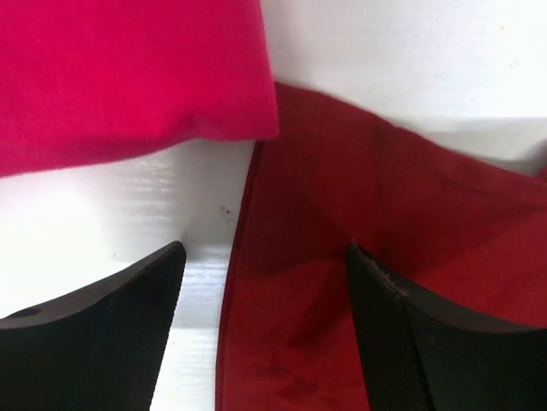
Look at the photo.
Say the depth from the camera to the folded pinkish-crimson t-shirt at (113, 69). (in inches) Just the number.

4.0

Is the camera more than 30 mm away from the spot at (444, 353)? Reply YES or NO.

YES

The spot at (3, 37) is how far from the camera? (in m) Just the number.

0.099

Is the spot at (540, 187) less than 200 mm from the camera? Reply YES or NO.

YES

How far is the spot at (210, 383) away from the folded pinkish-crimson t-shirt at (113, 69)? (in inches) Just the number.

5.9

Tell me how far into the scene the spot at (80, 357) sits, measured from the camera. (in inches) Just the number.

2.9

